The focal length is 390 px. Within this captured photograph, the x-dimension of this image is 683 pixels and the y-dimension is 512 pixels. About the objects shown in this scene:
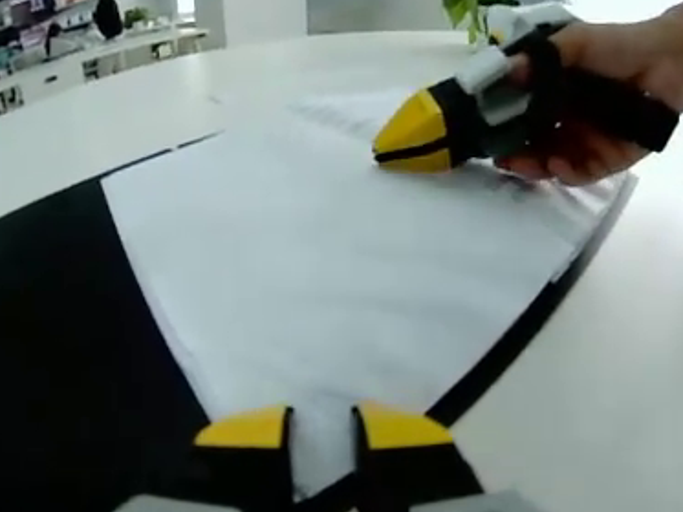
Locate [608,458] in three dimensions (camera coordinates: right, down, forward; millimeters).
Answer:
(99, 76, 102)

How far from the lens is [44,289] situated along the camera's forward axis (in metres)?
0.170

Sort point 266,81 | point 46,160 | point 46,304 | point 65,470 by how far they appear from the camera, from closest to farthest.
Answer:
point 65,470
point 46,304
point 46,160
point 266,81

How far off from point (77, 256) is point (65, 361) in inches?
3.33

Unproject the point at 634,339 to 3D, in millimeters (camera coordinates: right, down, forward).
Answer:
(142, 43, 144)

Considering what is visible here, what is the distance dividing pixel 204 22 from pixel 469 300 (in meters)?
3.160

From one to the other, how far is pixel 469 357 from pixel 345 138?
21.4 centimetres

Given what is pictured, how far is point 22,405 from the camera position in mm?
114

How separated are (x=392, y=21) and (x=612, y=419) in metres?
3.310

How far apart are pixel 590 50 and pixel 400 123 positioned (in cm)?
13.3

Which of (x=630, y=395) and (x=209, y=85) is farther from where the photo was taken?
(x=209, y=85)

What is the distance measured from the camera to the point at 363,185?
0.242 m

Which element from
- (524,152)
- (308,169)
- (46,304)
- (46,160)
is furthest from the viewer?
(46,160)

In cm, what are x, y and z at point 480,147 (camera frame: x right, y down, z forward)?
(8.9, -6.8, 22.7)

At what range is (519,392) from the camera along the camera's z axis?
0.131 metres

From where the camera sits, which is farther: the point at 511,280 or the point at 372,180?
the point at 372,180

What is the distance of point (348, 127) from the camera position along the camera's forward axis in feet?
1.046

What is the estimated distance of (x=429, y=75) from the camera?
547mm

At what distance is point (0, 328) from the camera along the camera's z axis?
0.145 m

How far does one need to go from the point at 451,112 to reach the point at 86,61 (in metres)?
2.326

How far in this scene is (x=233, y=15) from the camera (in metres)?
2.298

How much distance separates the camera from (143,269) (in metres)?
0.186

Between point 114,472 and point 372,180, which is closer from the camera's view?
point 114,472
